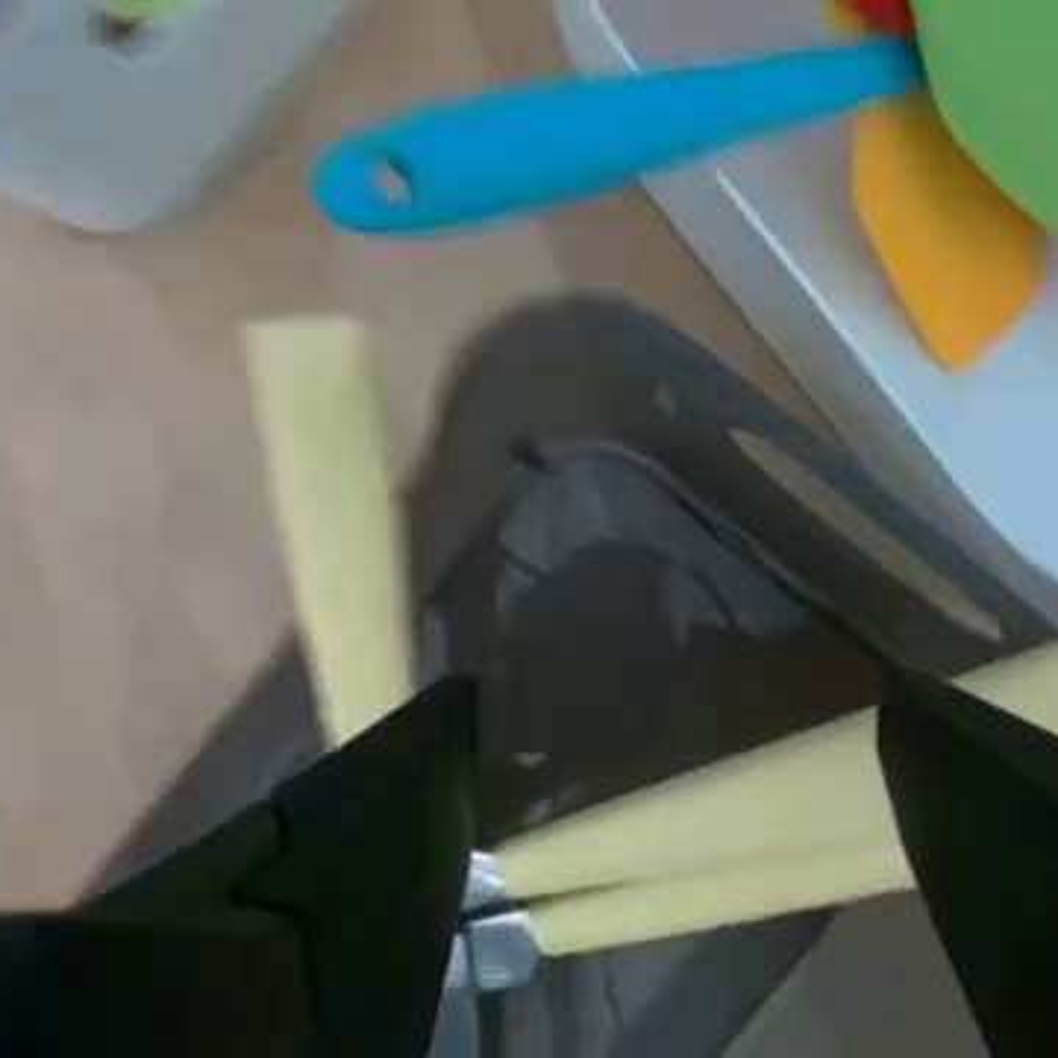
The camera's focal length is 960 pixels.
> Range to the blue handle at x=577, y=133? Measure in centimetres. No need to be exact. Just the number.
14
